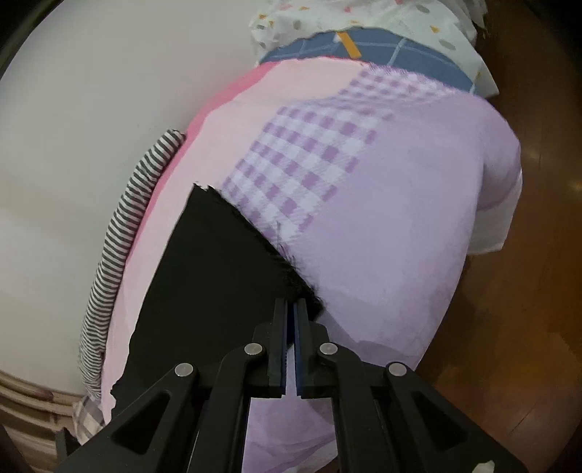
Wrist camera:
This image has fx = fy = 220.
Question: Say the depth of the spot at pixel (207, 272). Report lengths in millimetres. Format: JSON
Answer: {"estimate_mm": 224}

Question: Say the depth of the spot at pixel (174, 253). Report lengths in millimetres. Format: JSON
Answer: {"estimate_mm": 286}

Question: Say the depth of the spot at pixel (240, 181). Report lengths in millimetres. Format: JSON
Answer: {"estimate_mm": 261}

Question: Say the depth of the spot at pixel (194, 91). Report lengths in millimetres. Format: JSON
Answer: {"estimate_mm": 536}

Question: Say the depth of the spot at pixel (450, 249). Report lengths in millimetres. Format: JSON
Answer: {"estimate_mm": 109}

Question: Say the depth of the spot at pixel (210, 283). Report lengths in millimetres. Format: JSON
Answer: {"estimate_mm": 216}

